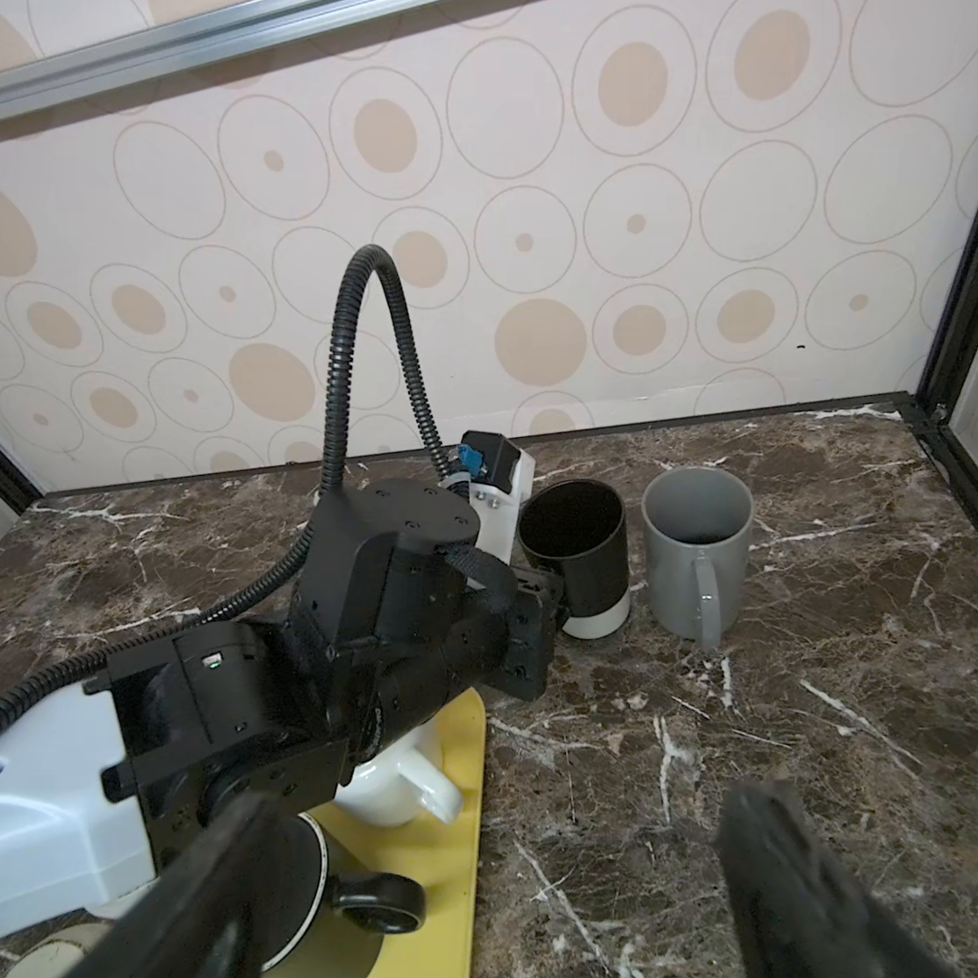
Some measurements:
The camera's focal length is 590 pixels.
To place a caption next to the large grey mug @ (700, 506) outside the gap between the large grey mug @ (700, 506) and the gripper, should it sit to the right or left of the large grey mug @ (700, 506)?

Right.

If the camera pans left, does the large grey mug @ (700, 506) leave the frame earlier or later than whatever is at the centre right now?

Earlier.

